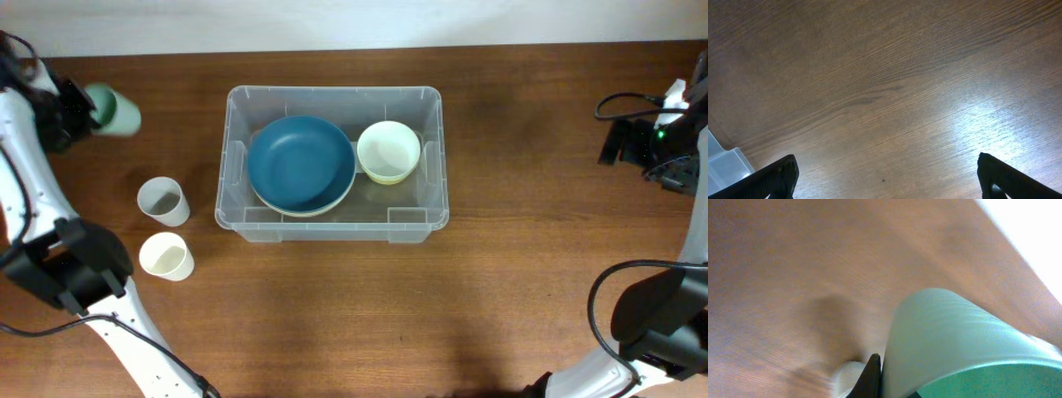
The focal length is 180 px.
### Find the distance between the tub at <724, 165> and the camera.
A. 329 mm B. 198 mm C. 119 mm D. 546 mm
A

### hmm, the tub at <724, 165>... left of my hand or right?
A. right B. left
B

